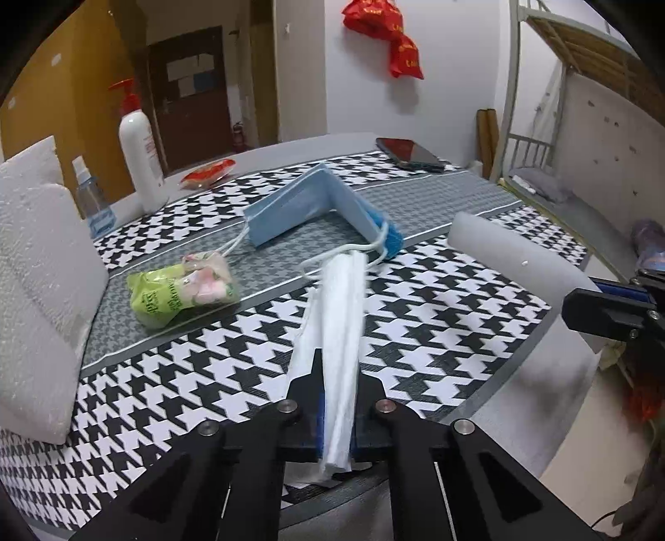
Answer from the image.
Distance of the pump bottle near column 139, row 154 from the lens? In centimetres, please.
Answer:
21.5 centimetres, roughly.
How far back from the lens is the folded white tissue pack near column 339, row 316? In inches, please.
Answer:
About 4.4 inches from the camera.
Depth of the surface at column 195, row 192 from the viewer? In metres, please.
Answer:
The depth is 0.302 metres.
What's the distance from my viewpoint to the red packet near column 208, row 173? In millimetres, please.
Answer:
Its depth is about 298 millimetres.
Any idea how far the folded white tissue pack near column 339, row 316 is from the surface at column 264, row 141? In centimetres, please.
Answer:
The distance is about 285.8 centimetres.
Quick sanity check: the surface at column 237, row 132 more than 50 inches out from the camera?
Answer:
yes
